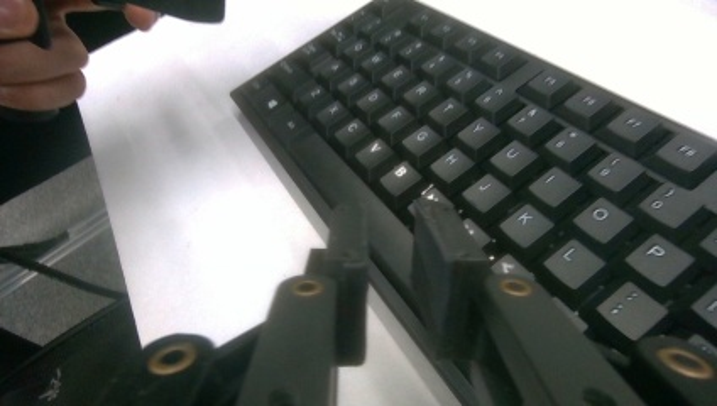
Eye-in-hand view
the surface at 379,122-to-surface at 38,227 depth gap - 1027 mm
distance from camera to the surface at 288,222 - 178 mm
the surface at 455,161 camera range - 149 mm
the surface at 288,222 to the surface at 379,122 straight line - 64 mm
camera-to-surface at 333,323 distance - 57 mm
